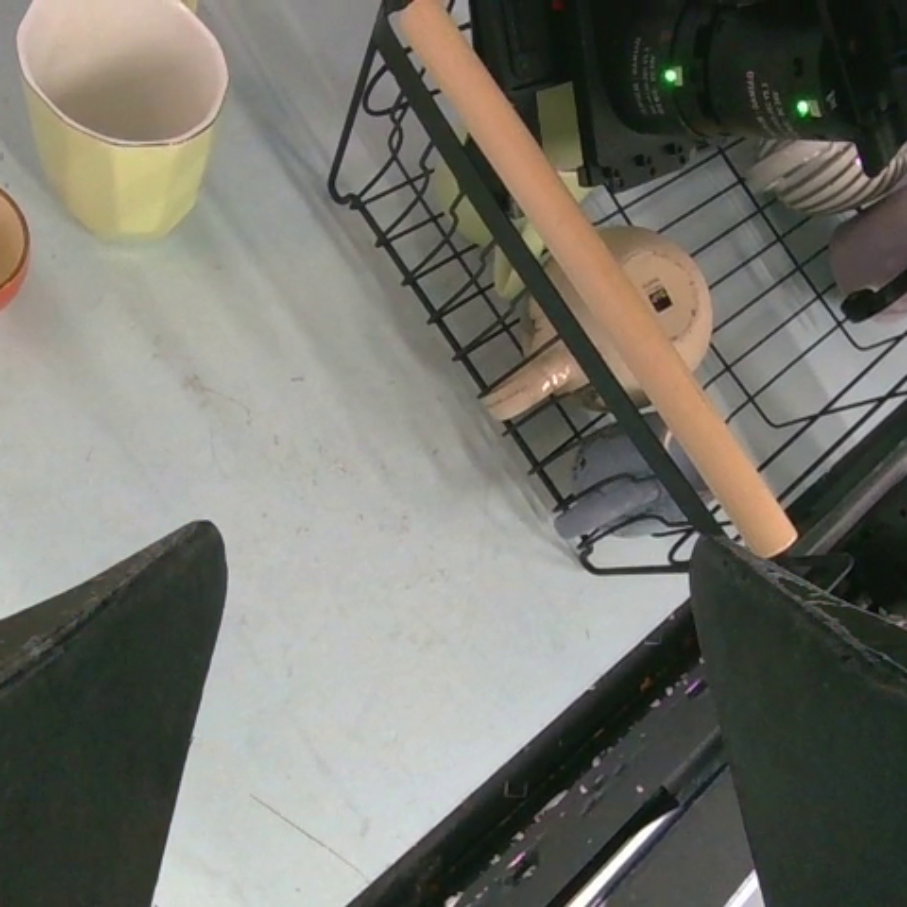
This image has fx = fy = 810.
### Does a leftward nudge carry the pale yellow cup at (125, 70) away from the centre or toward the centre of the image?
away from the centre

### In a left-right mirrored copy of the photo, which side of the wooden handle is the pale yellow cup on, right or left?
right

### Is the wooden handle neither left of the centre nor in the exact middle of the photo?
yes

